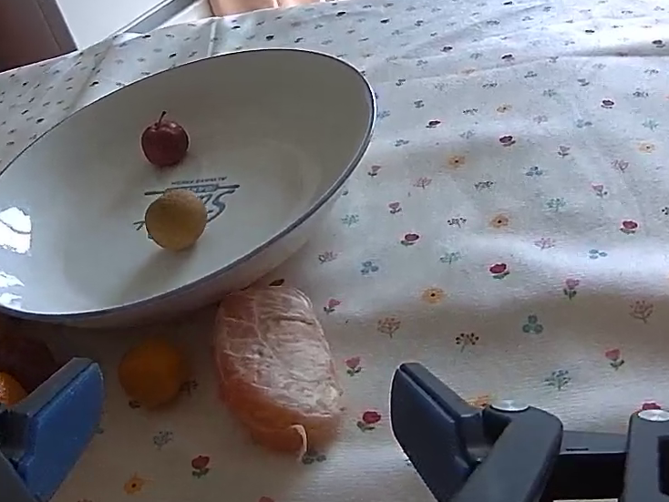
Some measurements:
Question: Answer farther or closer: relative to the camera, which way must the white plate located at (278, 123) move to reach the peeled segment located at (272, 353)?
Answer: Closer.

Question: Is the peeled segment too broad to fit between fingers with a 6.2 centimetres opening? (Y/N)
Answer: N.

